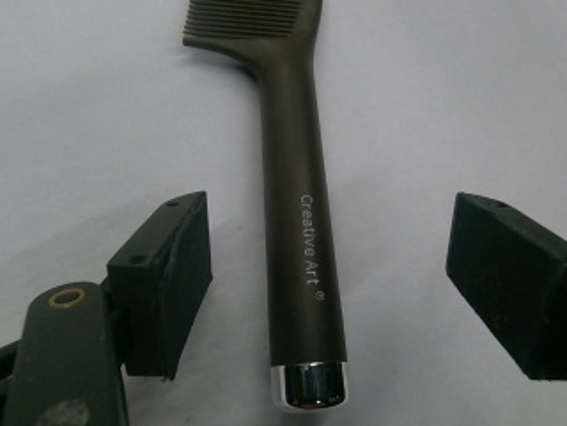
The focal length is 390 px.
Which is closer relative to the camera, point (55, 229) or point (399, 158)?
point (55, 229)

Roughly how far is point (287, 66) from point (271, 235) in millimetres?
60

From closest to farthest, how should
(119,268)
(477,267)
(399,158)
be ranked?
1. (119,268)
2. (477,267)
3. (399,158)

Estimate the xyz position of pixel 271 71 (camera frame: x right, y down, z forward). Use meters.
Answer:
(-0.004, -0.047, 0.128)

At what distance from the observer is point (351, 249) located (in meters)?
0.125

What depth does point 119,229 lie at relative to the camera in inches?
4.35

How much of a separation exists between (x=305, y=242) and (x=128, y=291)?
0.050 m

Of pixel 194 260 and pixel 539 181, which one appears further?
pixel 539 181

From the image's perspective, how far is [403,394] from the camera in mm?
112

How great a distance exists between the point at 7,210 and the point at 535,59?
227 mm

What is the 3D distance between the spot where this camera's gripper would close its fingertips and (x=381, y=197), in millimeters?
34

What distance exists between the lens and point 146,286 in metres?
0.064

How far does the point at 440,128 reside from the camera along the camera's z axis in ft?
0.503

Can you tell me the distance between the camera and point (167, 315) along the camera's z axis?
0.223 ft

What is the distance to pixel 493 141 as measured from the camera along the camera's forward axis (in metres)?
0.158

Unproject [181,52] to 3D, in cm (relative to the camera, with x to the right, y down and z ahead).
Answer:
(-3.6, -5.7, 13.8)

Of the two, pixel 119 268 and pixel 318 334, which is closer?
pixel 119 268

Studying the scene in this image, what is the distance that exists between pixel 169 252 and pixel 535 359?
7.0cm

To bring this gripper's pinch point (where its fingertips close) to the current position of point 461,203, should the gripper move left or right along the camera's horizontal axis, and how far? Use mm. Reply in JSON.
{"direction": "right", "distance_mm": 31}

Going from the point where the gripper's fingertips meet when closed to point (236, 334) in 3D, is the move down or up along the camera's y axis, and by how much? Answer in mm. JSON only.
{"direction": "down", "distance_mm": 32}

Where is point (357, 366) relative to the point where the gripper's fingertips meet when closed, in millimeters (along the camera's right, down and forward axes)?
(10, 43, 1)

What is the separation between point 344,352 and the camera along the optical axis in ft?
0.315

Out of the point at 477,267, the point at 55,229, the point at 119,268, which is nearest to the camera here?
the point at 119,268

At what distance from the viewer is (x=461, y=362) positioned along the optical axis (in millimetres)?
119

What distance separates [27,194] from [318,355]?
9.1 cm

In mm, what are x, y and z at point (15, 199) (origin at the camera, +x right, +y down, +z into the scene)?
(-74, -4, 107)

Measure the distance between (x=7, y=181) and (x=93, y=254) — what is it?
3.2cm
